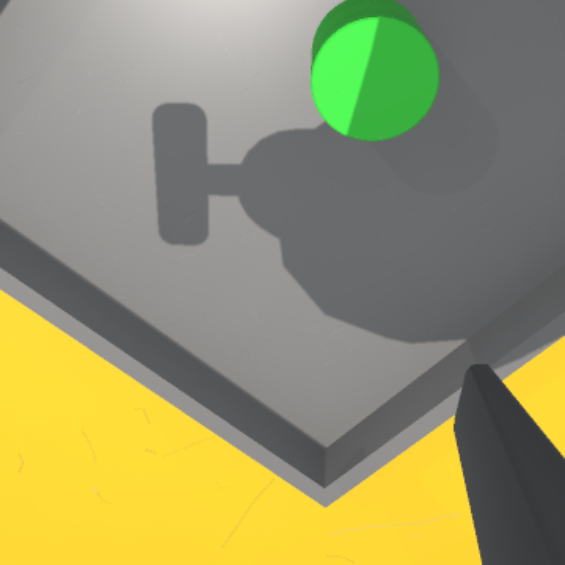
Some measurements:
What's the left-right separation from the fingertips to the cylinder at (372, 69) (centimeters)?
3.2 right
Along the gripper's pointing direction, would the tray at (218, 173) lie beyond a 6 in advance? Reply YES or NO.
NO
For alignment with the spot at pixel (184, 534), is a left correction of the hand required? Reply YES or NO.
YES
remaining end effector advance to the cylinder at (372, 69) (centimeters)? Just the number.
7.1
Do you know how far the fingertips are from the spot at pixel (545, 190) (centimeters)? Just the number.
12.5
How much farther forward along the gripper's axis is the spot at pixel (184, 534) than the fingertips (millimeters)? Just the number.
73
